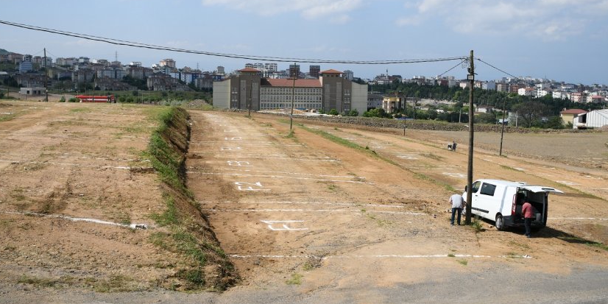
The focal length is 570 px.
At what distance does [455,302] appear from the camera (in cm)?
1374

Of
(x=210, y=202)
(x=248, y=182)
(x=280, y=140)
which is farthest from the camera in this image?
(x=280, y=140)

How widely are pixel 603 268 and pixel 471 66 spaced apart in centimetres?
924

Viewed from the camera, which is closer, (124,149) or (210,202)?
(210,202)

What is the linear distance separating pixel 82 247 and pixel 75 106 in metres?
49.1

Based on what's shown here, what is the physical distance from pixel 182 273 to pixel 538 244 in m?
13.4

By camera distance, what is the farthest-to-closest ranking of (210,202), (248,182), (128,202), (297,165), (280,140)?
(280,140), (297,165), (248,182), (210,202), (128,202)

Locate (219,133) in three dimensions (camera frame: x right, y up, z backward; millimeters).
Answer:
(-7653, 1692, -52007)

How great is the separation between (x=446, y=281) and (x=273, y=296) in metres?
4.94

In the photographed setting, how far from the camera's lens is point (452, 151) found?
60605mm

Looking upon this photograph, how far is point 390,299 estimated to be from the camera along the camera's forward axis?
13.8 metres

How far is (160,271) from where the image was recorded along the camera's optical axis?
45.9ft

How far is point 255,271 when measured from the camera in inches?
620

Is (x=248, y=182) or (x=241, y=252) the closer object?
(x=241, y=252)

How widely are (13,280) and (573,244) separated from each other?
18.6 m

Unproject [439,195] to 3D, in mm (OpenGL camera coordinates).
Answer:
(7237, -2305, -30288)

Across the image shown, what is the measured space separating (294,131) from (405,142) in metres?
14.8

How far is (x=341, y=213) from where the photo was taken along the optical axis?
2339 centimetres

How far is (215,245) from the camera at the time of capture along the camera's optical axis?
17.3 metres

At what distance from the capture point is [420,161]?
47256 mm

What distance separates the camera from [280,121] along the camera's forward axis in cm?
7638

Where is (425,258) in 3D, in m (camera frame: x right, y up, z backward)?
(3.78, -3.30, -17.73)

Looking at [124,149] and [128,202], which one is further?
[124,149]
